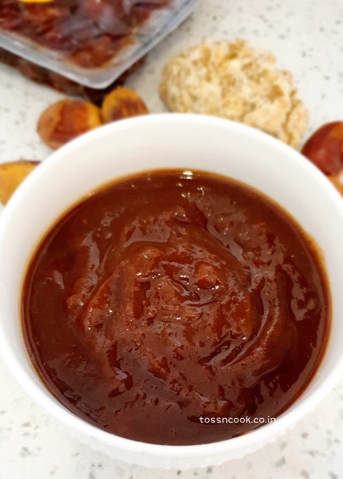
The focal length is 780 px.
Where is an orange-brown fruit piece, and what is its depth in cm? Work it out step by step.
Position in the image: (66, 121)
Endpoints: (38, 133), (99, 109)
Apparent size = sqrt((99 - 38)^2 + (133 - 109)^2) = 66 px
True size ≈ 2.5 cm
Depth = focal length * true size / apparent size = 780 * 2.5 / 66 = 29.5 cm
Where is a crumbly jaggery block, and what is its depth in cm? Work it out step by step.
Position in the image: (235, 88)
Endpoints: (166, 64), (306, 113)
Apparent size = sqrt((306 - 166)^2 + (113 - 64)^2) = 148 px
True size ≈ 5.8 cm
Depth = focal length * true size / apparent size = 780 * 5.8 / 148 = 30.6 cm
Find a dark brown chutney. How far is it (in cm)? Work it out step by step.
Position in the image: (176, 308)
Endpoints: (22, 308), (327, 306)
Apparent size = sqrt((327 - 22)^2 + (308 - 306)^2) = 305 px
True size ≈ 9.4 cm
Depth = focal length * true size / apparent size = 780 * 9.4 / 305 = 24.0 cm
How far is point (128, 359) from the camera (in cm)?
23.4
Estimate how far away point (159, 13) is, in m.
0.31
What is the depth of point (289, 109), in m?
0.30
